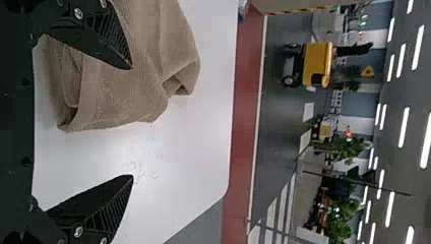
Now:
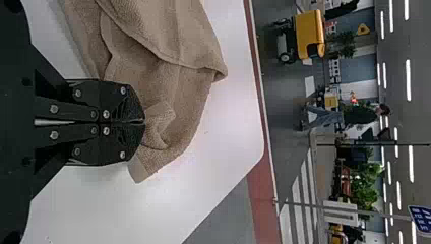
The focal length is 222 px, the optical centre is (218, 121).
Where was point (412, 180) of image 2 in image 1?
[387, 225]
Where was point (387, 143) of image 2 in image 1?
[371, 185]
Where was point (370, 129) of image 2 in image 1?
[357, 167]
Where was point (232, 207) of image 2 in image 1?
[201, 220]
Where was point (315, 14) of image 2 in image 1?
[326, 47]
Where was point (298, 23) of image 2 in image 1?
[308, 52]
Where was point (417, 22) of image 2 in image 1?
[422, 74]
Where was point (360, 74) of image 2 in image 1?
[360, 110]
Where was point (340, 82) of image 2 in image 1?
[339, 113]
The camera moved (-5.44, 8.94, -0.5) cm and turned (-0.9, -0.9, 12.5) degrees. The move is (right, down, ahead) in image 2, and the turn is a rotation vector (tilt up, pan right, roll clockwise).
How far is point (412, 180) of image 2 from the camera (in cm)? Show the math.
In image 1: (387, 225)
Lens distortion: small
With the camera's turn undone = (387, 225) rotated by (0.9, 0.9, -12.5) degrees = (410, 183)
Parallax in y = 183 - 180 = 3 px, too small to triangulate
Depth by eye ≈ 704.3 cm
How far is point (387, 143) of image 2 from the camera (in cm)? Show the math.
In image 1: (371, 185)
Lens distortion: small
With the camera's turn undone = (371, 185) rotated by (0.9, 0.9, -12.5) degrees = (386, 147)
Parallax in y = 147 - 143 = 4 px, too small to triangulate
Depth by eye ≈ 532.3 cm
